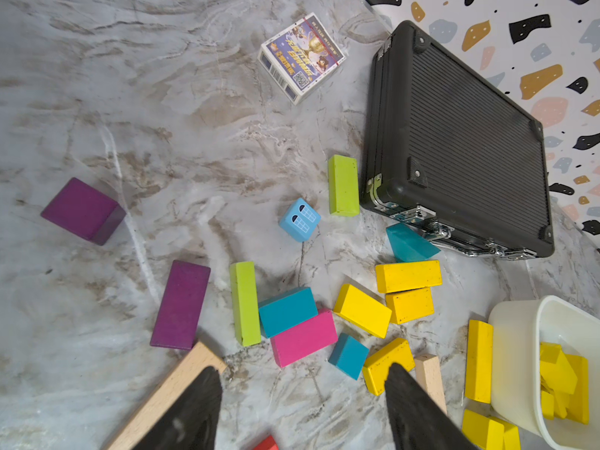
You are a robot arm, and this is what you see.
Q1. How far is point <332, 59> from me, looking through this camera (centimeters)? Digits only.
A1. 29.4

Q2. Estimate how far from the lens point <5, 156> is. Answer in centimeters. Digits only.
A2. 17.9

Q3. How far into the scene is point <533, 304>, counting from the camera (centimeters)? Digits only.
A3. 30.7

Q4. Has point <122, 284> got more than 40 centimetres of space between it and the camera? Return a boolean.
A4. False

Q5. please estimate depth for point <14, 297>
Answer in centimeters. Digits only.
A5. 16.6

